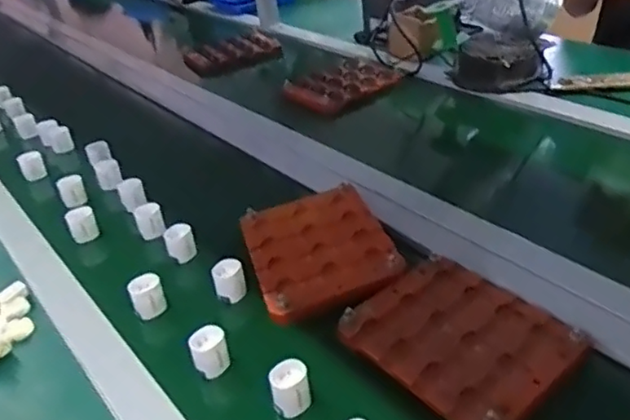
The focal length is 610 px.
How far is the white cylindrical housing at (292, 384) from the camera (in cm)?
52.9
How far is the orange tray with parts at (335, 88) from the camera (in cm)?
117.1
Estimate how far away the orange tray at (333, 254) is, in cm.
71.2
